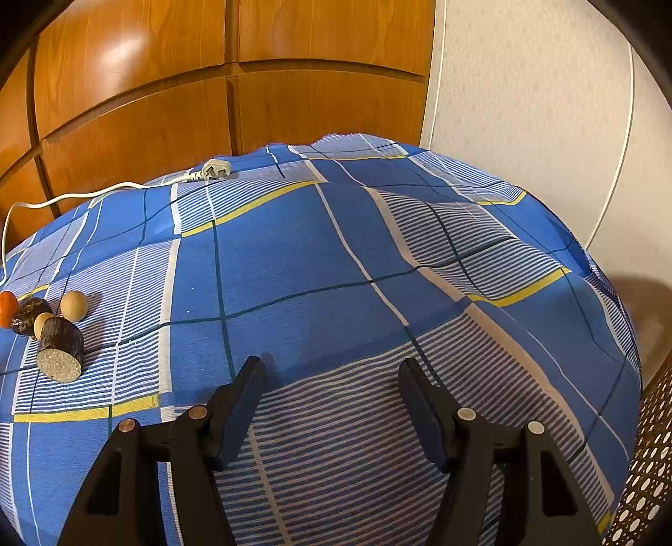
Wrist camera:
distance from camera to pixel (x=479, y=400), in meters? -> 0.101m
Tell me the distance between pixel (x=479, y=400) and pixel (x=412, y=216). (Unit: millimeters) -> 143mm
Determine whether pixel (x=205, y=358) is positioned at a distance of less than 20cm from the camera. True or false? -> true
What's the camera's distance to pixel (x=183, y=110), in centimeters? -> 27.9cm
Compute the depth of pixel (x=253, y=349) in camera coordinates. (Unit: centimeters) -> 12.7cm
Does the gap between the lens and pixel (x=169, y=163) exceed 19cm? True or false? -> true
